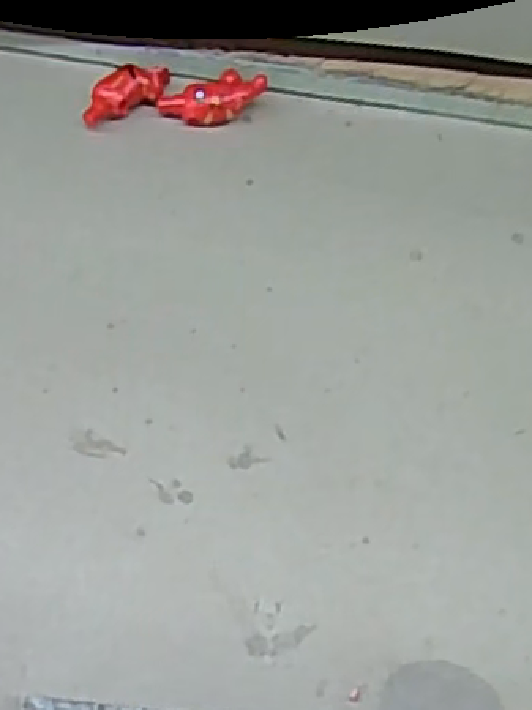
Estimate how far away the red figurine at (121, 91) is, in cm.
38.5
